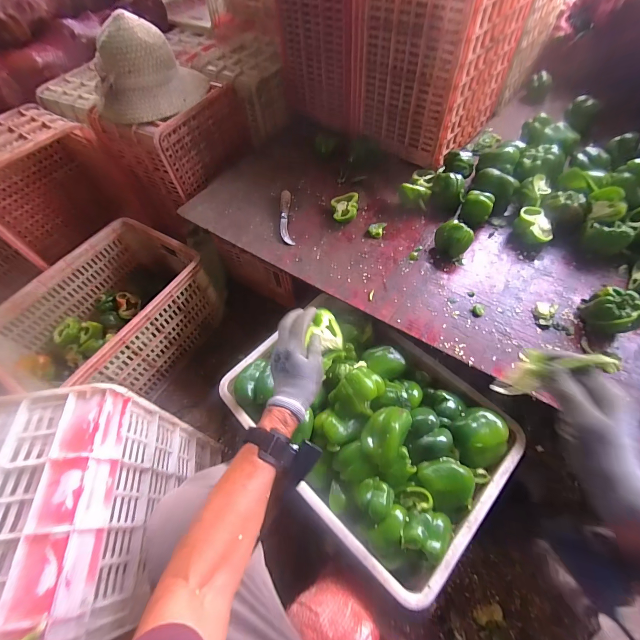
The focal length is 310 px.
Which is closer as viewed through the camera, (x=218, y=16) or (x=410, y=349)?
(x=410, y=349)

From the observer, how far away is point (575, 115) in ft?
3.103

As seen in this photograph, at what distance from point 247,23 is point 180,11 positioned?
59.1 cm

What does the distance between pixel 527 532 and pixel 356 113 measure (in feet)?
3.934

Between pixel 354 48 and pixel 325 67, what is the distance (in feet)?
0.473

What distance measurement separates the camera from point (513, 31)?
2.710 ft

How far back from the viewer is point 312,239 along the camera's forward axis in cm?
78.7

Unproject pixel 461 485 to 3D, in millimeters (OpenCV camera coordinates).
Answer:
(238, 278, 523)

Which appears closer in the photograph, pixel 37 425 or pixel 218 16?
pixel 37 425

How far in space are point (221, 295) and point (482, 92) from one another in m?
1.009

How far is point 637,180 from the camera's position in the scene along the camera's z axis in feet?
2.297

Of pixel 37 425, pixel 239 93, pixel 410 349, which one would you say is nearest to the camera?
pixel 37 425

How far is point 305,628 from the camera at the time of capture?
1.544ft

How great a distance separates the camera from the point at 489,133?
100.4cm

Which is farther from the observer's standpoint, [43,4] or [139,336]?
[43,4]

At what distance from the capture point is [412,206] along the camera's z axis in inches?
31.54

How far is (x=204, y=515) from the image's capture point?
12.47 inches

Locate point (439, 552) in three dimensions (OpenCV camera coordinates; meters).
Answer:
(0.186, 0.361, 0.485)

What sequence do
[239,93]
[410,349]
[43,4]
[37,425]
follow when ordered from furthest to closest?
[43,4] → [239,93] → [410,349] → [37,425]

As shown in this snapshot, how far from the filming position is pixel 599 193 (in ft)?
2.259

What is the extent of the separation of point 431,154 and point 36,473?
1.036 m

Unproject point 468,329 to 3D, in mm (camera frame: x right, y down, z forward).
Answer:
(298, 19, 627)

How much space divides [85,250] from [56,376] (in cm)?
42.5
